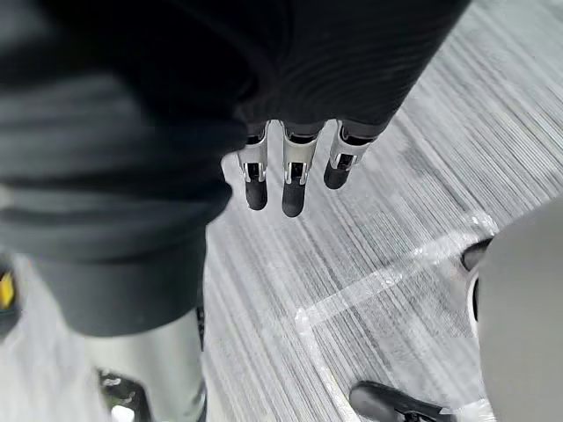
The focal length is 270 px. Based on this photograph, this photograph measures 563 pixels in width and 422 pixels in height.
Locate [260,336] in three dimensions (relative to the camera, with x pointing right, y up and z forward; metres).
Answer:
(-0.032, -0.269, 0.621)

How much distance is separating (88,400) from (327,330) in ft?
2.771

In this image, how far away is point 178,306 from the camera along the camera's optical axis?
0.050 m

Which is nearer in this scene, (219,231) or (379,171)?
(379,171)

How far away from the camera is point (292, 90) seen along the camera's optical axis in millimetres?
65

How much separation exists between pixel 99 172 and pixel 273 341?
638 mm

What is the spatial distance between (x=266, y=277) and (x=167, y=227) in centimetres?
59.8

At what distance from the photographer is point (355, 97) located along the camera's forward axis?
7.2 centimetres

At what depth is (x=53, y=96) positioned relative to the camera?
0.033m

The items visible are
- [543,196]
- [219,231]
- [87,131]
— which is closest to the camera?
[87,131]

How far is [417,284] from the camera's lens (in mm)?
511

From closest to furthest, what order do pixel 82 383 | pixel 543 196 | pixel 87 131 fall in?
pixel 87 131 < pixel 543 196 < pixel 82 383

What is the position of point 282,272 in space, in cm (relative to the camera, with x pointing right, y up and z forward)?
(1.9, -11.9, 61.2)

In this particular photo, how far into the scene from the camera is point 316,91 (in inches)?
2.64

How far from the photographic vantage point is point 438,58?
0.526 m

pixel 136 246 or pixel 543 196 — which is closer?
pixel 136 246

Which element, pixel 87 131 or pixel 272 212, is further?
pixel 272 212

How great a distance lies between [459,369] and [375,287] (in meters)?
0.194

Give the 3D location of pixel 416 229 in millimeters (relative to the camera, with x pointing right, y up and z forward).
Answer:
(276, -16, 516)

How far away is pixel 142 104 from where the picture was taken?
1.51 inches

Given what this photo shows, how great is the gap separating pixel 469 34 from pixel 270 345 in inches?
30.14

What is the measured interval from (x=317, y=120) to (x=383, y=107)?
0.79 inches

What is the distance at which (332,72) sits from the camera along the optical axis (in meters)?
0.062
